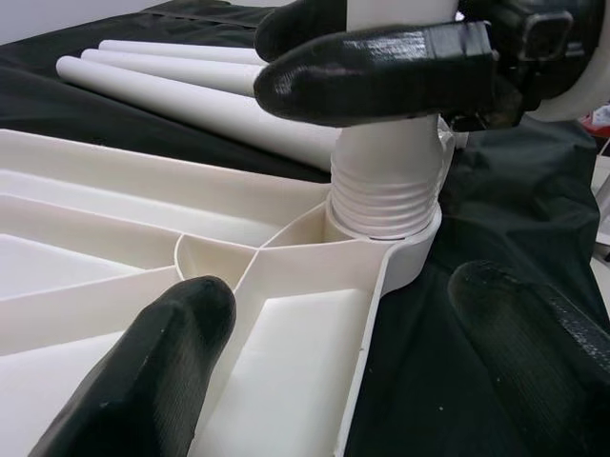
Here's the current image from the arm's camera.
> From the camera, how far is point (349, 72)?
Depth: 9.6 cm.
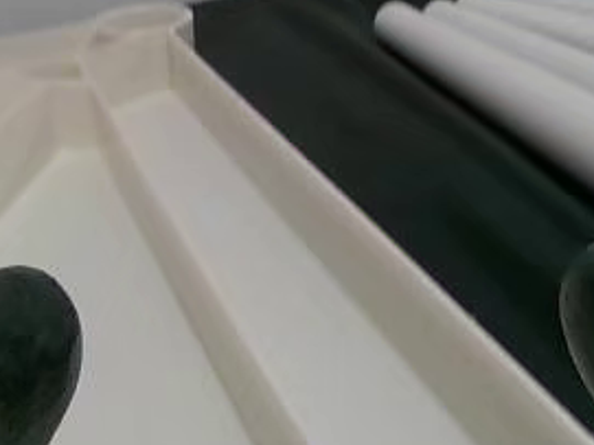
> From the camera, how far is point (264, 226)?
Depth: 29.5 cm.
